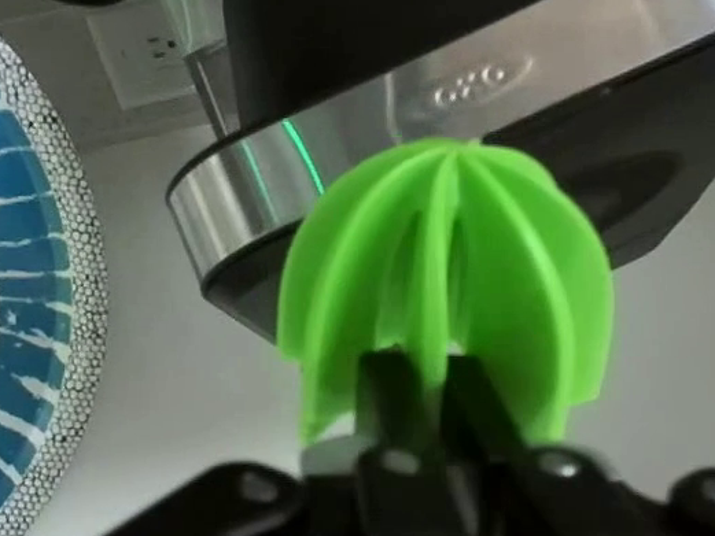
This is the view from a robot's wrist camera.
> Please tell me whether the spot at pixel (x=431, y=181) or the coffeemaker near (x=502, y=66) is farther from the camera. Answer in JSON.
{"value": "coffeemaker near (x=502, y=66)"}
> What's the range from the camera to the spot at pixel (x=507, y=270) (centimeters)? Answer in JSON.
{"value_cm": 17}
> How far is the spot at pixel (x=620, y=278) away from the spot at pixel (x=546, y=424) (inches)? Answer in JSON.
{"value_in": 26}
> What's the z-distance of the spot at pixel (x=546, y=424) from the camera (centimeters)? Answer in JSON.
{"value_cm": 16}
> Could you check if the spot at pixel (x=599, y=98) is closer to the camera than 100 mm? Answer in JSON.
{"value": false}
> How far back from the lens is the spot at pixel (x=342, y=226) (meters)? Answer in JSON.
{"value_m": 0.17}
